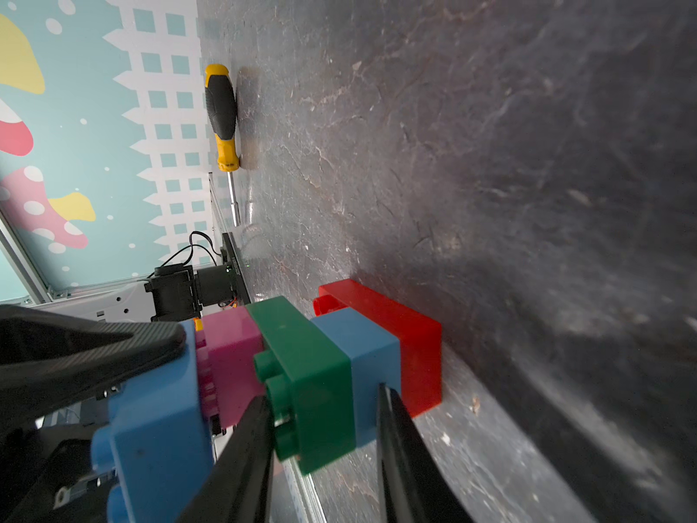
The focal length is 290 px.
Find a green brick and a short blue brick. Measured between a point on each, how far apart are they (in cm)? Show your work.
Green brick: pixel (302, 367), depth ~ 8.8 cm
Short blue brick: pixel (366, 342), depth ~ 9.8 cm
Gap in the image plane ~ 2.1 cm
Depth gap = 9.8 - 8.8 = 1.0 cm
Straight-line distance = sqrt(gap in the image plane**2 + depth gap**2) = sqrt(2.1**2 + 1.0**2) = 2.3 cm
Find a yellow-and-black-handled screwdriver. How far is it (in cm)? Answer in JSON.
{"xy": [220, 99], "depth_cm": 32.1}
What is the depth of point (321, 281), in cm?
19.5
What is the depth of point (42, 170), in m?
0.581
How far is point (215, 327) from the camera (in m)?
0.121
